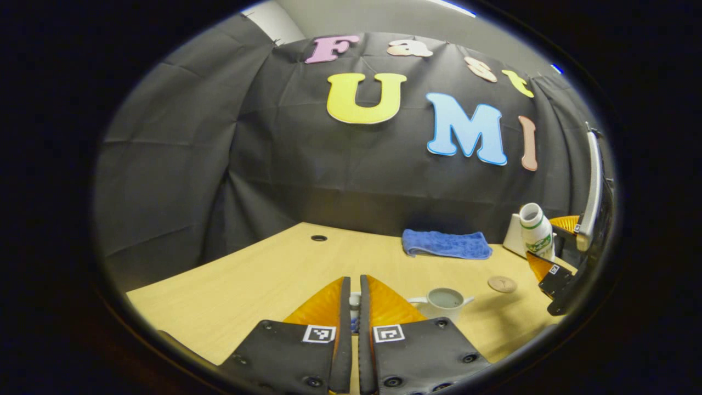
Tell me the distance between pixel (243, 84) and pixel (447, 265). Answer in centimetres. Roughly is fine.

about 128 cm

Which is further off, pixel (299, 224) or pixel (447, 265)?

pixel (299, 224)

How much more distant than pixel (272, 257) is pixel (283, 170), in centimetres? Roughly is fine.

about 31 cm

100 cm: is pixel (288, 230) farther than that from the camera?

no

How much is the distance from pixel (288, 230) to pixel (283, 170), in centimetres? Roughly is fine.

about 29 cm

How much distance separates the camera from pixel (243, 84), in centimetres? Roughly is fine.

about 60 cm

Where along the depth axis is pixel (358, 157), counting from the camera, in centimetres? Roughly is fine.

about 65 cm

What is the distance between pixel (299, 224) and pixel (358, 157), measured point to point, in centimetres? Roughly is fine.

about 41 cm

